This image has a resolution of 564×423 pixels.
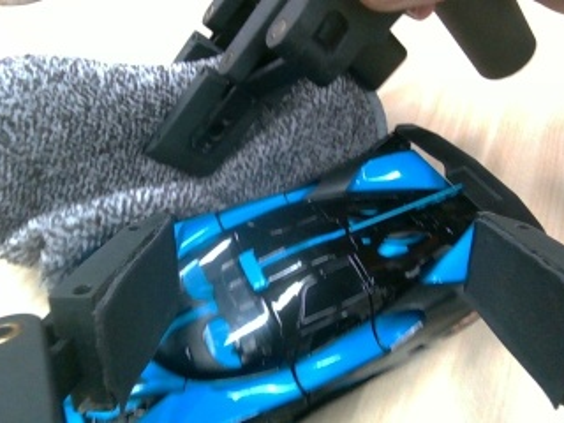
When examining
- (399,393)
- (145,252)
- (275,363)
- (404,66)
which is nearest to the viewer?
(145,252)

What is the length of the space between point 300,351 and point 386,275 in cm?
3.2

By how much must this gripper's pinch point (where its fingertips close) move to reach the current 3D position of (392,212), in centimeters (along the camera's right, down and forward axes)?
(2.4, -0.7, 0.7)

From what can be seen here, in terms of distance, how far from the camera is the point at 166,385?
93 millimetres

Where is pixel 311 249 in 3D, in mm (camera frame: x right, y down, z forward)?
(8, 11, 107)

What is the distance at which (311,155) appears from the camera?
0.14m

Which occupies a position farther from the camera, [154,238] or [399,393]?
[399,393]

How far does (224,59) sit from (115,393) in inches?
3.58

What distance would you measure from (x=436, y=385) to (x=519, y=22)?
0.440 feet

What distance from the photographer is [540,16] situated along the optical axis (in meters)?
0.29

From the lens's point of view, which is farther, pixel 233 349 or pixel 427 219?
pixel 427 219

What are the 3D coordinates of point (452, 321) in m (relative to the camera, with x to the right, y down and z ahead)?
(0.050, 0.033, 0.112)

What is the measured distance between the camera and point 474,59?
0.15m

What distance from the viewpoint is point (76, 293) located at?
2.33 inches

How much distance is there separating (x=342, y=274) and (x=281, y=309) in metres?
0.02

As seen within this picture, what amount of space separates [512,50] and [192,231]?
0.14 meters

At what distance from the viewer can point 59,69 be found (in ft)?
0.37

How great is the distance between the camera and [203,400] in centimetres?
9.0

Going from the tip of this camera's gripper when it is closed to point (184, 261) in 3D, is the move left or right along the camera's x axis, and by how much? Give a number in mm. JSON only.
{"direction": "left", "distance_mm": 40}

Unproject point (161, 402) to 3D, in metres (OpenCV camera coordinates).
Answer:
(-0.029, 0.045, 0.090)

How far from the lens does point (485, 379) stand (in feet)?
0.40

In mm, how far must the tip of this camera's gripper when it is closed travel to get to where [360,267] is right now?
15

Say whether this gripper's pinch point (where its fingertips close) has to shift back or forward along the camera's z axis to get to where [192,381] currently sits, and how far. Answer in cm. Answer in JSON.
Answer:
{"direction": "back", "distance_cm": 2.1}

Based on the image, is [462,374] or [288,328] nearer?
[288,328]

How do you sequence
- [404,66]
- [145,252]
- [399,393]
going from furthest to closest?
[404,66]
[399,393]
[145,252]

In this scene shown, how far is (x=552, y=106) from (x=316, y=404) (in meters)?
0.22

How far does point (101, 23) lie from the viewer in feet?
0.81
